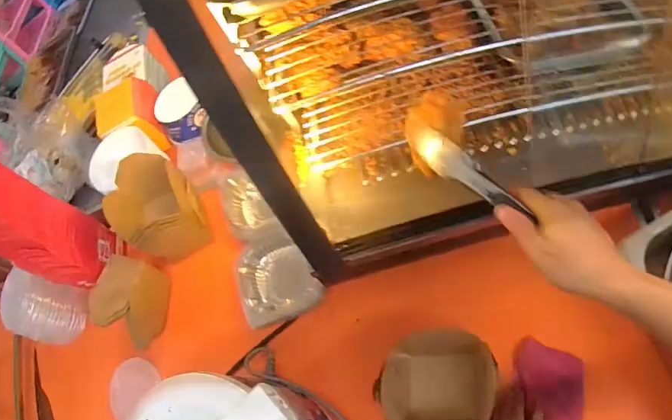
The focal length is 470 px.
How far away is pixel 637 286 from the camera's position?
295 mm

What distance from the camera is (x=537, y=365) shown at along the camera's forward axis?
0.560 metres

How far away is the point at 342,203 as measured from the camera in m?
0.616

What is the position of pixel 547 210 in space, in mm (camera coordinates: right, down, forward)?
(185, -3, 385)

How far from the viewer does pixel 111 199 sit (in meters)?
0.680

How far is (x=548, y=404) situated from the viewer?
1.733 feet

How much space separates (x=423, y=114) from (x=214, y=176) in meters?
0.463

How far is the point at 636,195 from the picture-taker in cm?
60.2

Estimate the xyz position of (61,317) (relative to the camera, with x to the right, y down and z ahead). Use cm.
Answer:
(-55.3, 17.8, 79.6)

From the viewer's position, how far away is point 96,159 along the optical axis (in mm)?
800

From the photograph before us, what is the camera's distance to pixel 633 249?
459mm

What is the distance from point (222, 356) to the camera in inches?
29.80

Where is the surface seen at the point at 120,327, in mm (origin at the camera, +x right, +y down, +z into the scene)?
(-423, 203, 815)
